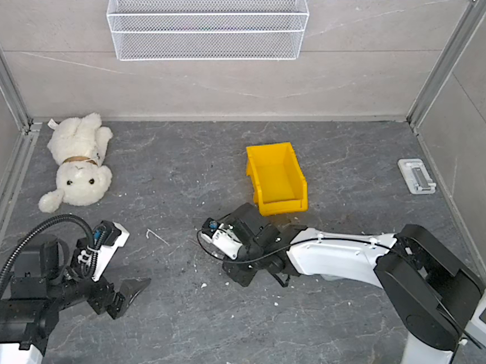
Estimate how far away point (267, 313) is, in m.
0.871
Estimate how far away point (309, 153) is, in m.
1.158
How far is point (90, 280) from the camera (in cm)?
65.7
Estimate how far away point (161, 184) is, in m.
1.085
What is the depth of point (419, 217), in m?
1.022
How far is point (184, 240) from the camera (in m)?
0.980
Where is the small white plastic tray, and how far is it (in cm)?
(413, 171), 109.7 cm
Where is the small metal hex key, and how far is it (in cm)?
(158, 236), 98.8 cm
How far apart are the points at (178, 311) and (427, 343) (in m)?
0.500
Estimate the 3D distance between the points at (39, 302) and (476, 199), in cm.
100.7
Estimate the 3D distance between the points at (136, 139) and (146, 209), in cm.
25.0
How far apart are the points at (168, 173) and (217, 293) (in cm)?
35.4
